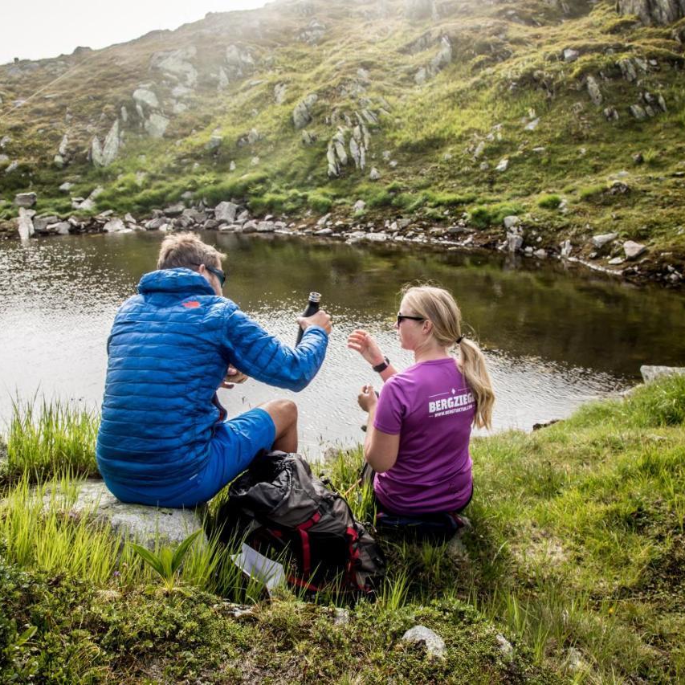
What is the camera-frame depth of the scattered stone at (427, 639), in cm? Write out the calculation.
Edge pixels: (405, 631), (446, 652)
Physical span parallel to the image plane ≈ 24.6 cm
Span in the image = √((446 − 405)² + (652 − 631)²) = 46 px
Focal length ≈ 490 px
Depth = focal length × physical span / span in the image = 490 × 24.6 / 46 = 262.0 cm
